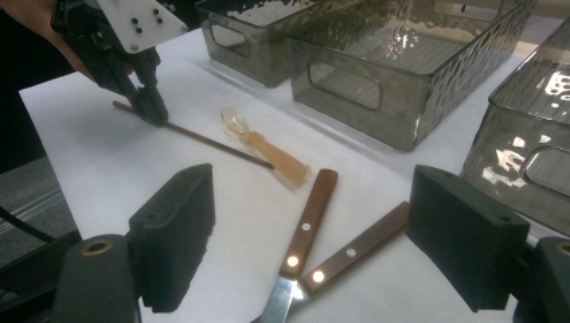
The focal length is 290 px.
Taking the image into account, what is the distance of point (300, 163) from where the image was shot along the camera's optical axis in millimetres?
262

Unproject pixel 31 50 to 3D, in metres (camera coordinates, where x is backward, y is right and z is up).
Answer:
(-1.006, -0.877, 0.385)

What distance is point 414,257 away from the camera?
193mm

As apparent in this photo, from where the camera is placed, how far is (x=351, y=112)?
0.927 feet

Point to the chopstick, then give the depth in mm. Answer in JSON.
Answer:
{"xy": [202, 137], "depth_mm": 308}

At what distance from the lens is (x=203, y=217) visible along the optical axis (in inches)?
3.52

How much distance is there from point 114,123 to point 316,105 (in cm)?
23.8

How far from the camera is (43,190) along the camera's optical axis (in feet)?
3.80

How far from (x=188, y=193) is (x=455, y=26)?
46.7 centimetres

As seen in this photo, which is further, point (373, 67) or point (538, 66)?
point (538, 66)

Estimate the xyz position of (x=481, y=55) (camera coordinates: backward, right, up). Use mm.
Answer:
(-280, 191, 102)

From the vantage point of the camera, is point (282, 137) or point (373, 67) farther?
point (282, 137)

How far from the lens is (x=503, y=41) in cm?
31.2

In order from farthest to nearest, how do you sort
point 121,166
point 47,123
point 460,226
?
point 47,123, point 121,166, point 460,226

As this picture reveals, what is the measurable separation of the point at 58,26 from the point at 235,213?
210 millimetres

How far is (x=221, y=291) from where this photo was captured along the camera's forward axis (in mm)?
189

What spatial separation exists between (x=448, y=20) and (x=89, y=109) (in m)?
0.50

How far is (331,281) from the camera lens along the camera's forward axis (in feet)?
0.59
